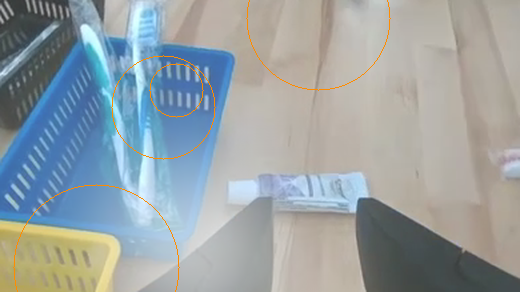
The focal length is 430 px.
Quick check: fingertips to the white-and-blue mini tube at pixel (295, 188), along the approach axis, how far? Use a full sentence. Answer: The gripper's remaining advance to be level with the white-and-blue mini tube at pixel (295, 188) is 16.4 centimetres.
